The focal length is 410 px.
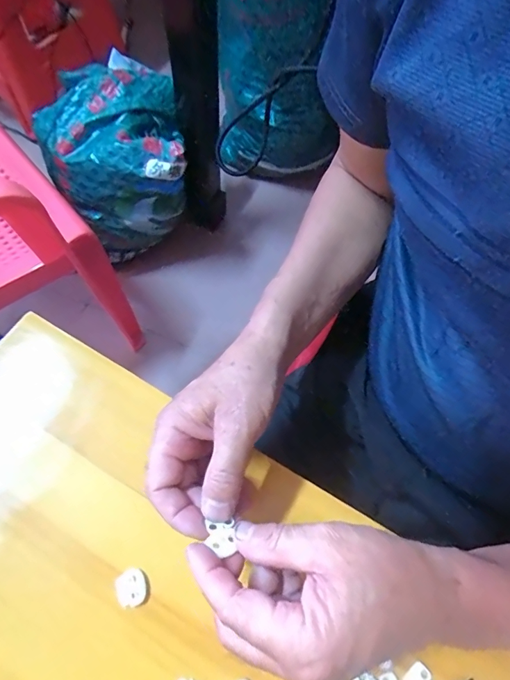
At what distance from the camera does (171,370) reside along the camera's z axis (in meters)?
0.933

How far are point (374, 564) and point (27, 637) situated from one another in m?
0.238

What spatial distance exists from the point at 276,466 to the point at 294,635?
139mm

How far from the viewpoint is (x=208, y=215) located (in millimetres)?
971

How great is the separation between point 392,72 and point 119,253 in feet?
2.502

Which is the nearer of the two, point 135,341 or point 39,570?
point 39,570

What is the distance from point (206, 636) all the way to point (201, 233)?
831 millimetres

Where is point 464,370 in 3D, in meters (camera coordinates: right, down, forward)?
(0.145, 0.021, 0.286)

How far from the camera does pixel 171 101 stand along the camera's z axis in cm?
77.7

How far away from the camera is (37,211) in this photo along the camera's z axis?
0.492 m

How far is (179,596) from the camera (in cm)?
29.1

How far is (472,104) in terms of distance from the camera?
0.617 feet

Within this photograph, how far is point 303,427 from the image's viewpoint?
423 mm

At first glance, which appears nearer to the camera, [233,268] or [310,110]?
[310,110]

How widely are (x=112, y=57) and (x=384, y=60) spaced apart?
0.736 m

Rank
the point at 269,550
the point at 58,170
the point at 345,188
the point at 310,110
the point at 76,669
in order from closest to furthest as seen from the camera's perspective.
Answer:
the point at 269,550
the point at 76,669
the point at 345,188
the point at 58,170
the point at 310,110

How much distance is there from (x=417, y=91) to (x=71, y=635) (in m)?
0.387

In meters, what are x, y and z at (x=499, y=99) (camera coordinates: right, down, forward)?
(0.107, -0.105, 0.180)

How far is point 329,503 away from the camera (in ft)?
1.065

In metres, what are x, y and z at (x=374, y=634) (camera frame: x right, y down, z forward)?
(0.057, 0.141, 0.198)

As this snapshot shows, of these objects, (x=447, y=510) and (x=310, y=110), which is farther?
(x=310, y=110)

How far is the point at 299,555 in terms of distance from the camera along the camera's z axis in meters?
0.225

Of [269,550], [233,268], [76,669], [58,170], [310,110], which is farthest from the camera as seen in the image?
[233,268]
